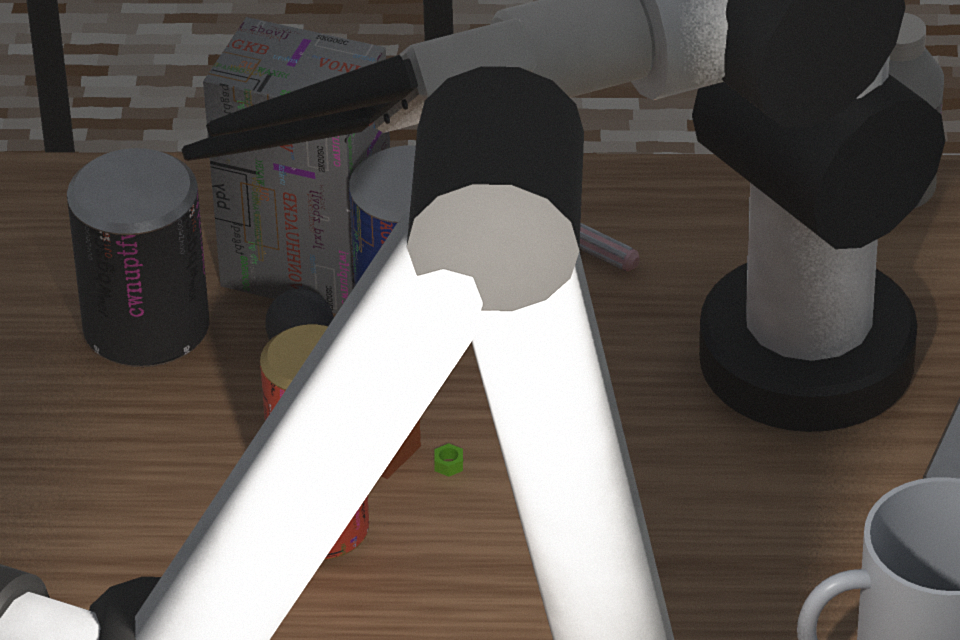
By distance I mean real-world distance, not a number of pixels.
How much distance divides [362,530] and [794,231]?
28.8cm

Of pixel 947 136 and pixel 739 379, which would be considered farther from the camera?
pixel 947 136

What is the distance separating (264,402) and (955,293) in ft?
1.481

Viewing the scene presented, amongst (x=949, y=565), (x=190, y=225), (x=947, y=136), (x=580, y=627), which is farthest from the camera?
(x=947, y=136)

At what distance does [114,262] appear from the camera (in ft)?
7.302

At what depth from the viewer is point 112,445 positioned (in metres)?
2.236

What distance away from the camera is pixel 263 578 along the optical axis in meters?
1.652

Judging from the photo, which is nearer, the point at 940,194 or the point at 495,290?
the point at 495,290

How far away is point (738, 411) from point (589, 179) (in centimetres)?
22.6

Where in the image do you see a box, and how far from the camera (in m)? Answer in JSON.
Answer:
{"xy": [286, 186], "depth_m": 2.260}

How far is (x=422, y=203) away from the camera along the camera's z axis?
160.2 cm

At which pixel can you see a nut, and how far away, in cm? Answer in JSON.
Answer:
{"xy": [448, 454], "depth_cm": 222.0}

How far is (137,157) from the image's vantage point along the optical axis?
225.2 cm

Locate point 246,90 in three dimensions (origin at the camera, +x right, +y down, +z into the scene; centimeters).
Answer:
(-13.1, -12.9, 222.2)

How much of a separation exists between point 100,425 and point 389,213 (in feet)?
0.693

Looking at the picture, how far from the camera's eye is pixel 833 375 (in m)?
2.216

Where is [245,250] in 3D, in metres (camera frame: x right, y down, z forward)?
(-0.137, -0.041, 2.306)

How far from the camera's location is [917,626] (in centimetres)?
201.6

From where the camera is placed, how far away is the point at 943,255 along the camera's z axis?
2.342m
